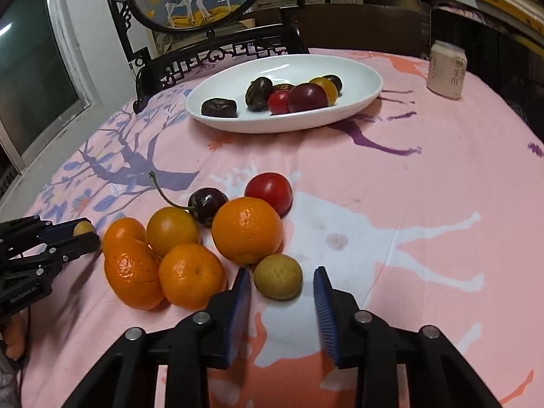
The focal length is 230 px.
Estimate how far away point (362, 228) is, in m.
0.146
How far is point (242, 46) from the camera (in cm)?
39.2
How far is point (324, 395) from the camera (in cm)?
8.6
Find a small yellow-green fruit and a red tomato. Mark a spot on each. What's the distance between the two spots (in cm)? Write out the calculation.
Small yellow-green fruit: at (278, 274), depth ≈ 11.4 cm
Red tomato: at (270, 186), depth ≈ 14.8 cm
Gap across the image ≈ 4.9 cm
Depth gap = 14.8 − 11.4 = 3.4 cm
Total distance = √(gap across the image² + depth gap²) = √(4.9² + 3.4²) = 6.0 cm
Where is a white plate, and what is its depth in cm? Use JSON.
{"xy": [361, 81], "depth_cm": 26.4}
